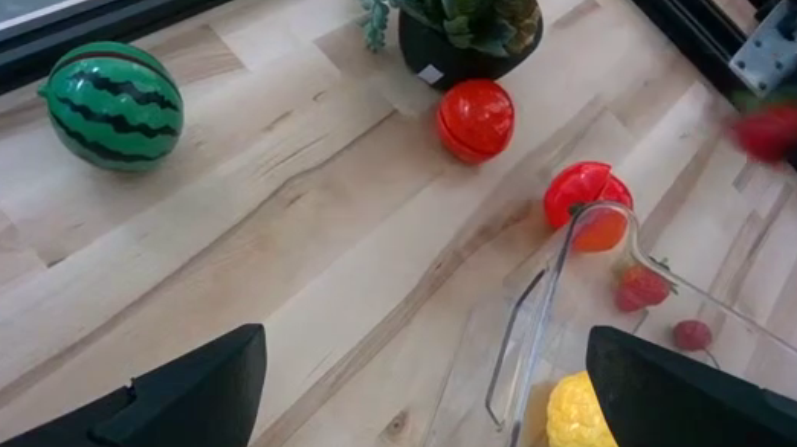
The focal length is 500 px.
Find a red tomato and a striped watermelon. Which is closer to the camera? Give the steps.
Red tomato: pixel (477, 118), depth ≈ 32.2 cm
Striped watermelon: pixel (115, 106), depth ≈ 22.7 cm
Compare the depths: 22.7 < 32.2
Closer: striped watermelon
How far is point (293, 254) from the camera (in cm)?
29.0
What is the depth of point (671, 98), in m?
0.466
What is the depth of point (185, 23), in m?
0.319
